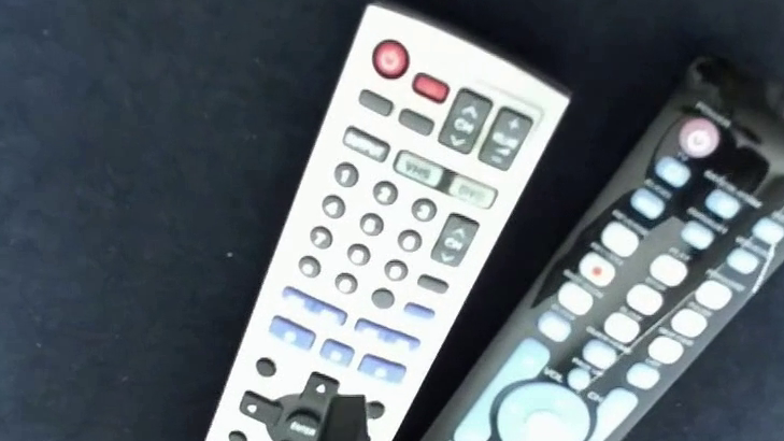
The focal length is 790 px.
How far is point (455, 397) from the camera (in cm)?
22.2
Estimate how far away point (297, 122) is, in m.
0.196
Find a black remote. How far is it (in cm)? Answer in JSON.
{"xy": [616, 326], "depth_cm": 20.1}
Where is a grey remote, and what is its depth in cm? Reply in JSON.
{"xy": [365, 274], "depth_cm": 20.5}
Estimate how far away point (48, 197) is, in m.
0.207
